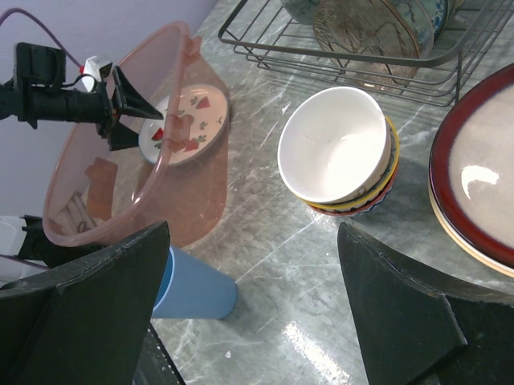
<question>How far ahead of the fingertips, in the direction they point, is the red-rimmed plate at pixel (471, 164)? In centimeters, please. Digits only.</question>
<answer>13.7</answer>
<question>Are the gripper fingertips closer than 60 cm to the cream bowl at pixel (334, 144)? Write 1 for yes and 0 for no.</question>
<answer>1</answer>
